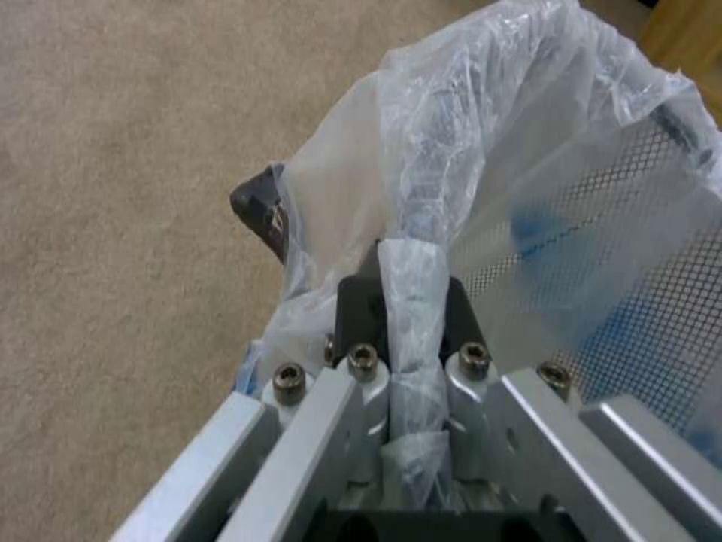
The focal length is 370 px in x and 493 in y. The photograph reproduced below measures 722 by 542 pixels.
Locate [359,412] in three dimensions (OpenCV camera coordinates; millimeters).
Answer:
(0, 25, 88)

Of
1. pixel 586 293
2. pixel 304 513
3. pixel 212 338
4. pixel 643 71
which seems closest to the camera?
pixel 304 513

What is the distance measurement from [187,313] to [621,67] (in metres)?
0.404

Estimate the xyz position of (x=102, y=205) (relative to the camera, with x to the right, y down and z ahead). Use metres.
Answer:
(-0.306, -0.061, 0.436)

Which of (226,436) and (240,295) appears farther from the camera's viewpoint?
(240,295)

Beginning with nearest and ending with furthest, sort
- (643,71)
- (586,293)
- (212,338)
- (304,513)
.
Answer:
(304,513) < (643,71) < (586,293) < (212,338)

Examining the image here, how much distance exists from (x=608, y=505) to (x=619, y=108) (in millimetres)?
141

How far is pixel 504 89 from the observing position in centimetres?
12.2

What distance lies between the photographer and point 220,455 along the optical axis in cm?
7.2

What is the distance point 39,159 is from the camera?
1.450 ft

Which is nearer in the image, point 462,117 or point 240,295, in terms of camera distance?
point 462,117

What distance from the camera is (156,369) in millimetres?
375

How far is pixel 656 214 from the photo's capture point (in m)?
0.186

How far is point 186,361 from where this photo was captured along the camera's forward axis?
15.19 inches

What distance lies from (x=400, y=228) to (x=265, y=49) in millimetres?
613

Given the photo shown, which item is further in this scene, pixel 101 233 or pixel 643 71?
pixel 101 233

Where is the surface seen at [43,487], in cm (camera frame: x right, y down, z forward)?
(-27.1, 13.7, 31.4)

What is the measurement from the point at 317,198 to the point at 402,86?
6.6 cm

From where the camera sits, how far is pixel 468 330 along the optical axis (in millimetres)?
110

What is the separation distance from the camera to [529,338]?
0.837 ft

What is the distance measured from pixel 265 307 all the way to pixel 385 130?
34.1 cm

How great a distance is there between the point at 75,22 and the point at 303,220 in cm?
60.0

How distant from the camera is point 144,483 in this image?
33.2 cm
